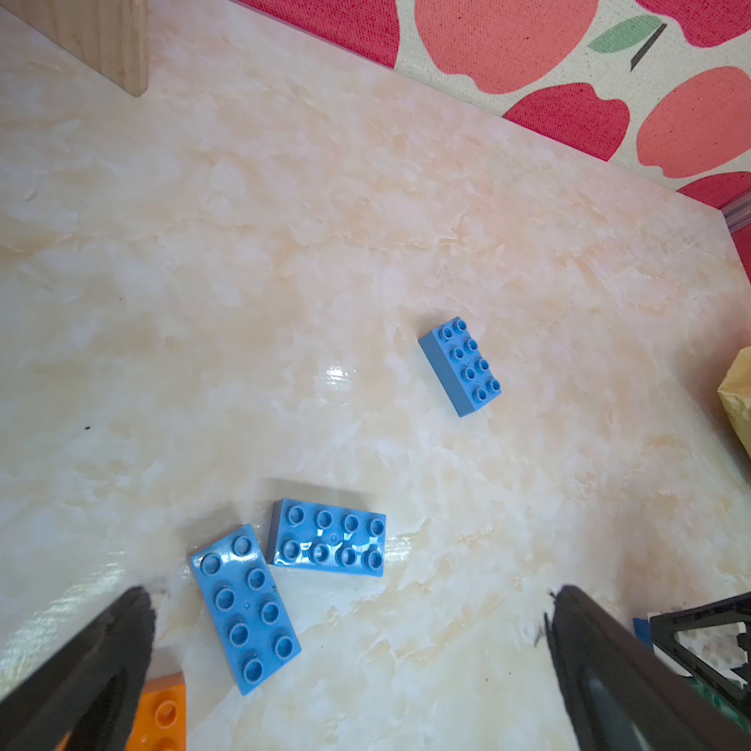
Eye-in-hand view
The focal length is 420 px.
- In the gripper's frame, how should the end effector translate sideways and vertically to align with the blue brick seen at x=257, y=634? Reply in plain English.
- It's 1.9 inches left and 4.4 inches down in the gripper's frame.
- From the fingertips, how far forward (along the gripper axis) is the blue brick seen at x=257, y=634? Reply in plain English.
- Looks like 2.5 inches.
